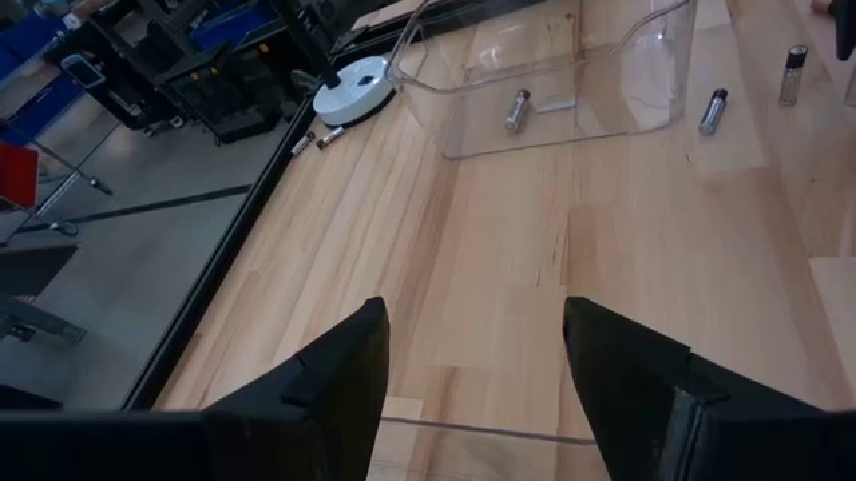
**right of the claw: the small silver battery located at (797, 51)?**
yes

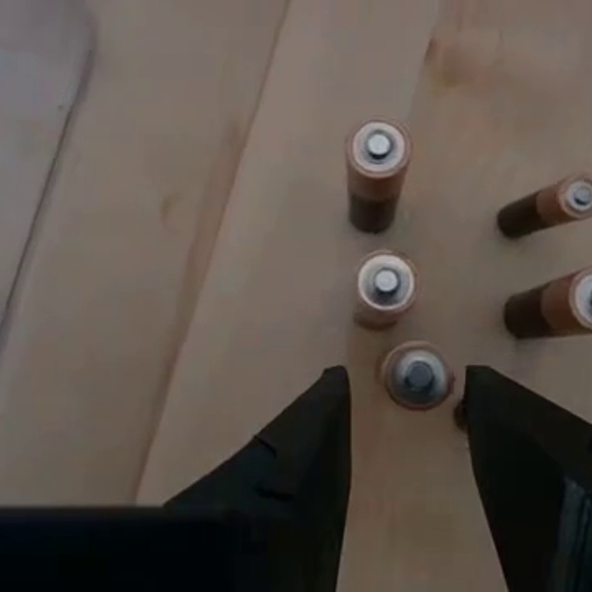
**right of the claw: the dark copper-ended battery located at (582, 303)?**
yes

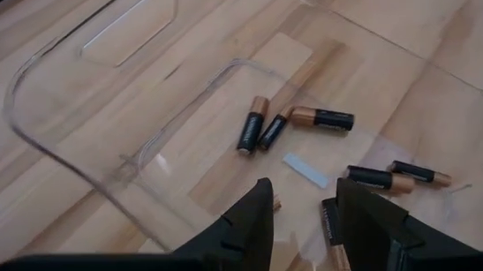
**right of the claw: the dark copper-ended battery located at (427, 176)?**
yes

